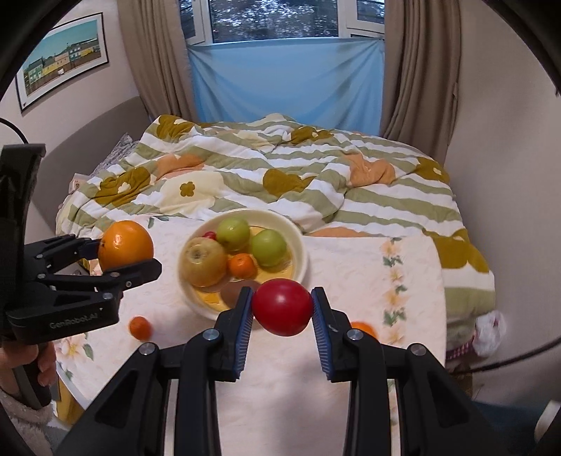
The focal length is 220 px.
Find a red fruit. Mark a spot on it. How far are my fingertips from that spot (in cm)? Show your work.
Where the fingertips would meet: pixel (283, 299), depth ≈ 12.9 cm
Red fruit: pixel (281, 304), depth ≈ 10.1 cm
Ahead = object depth - fingertip depth = 10.1 - 12.9 = -2.8 cm
Right of the fingertips ≈ -0.1 cm
Down from the fingertips ≈ -0.5 cm
Distance = √(ahead² + right² + down²) = √((-2.8)² + (-0.1)² + (-0.5)²) = 2.8 cm
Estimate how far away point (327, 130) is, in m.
1.084
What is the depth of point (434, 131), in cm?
94.5
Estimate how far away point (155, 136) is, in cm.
94.5
